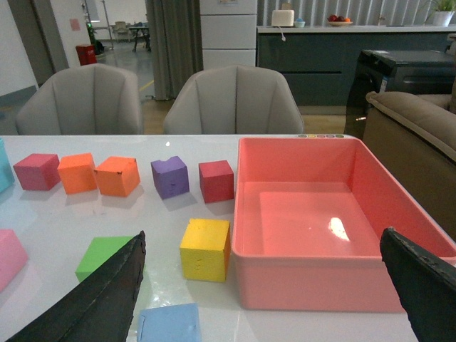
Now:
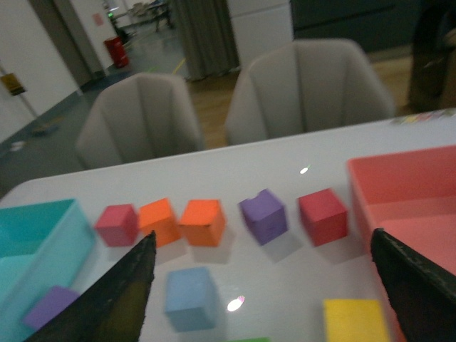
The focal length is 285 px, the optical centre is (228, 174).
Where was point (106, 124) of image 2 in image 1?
[54, 102]
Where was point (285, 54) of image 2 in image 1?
[227, 72]
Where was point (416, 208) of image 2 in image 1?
[290, 185]
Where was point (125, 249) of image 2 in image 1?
[41, 192]
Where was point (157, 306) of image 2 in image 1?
[55, 232]
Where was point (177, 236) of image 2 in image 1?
[93, 187]
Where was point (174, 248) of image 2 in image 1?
[87, 195]
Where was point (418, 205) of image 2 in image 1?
[292, 184]
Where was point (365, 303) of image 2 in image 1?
[218, 220]
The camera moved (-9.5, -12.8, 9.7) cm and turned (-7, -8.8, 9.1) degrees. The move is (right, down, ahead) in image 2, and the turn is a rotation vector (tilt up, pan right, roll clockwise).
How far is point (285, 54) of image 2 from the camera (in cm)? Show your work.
In image 1: (227, 72)
Lens distortion: small
Without the rotation = (227, 72) rotated by (7, 8.8, -9.1) degrees = (252, 28)
Parallax in x = 252 - 285 = -33 px
Pixels from centre = 252 - 228 = 24 px
Depth = (focal length × move right - pixels from centre × move ahead) / parallax = (285 × (-9.5) - 24 × 9.7) / (-33) = (-2707.5 - 232.8) / (-33) = -2940.3 / (-33) = 89.1 cm
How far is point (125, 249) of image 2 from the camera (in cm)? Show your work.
In image 1: (41, 192)
Lens distortion: small
Without the rotation = (41, 192) rotated by (7, 8.8, -9.1) degrees = (101, 181)
Parallax in y = 181 - 249 = -68 px
Pixels from centre = 181 - 174 = 7 px
Depth = (focal length × move down - pixels from centre × move ahead) / parallax = (285 × (-12.8) - 7 × 9.7) / (-68) = (-3648 - 67.9) / (-68) = -3715.9 / (-68) = 54.6 cm
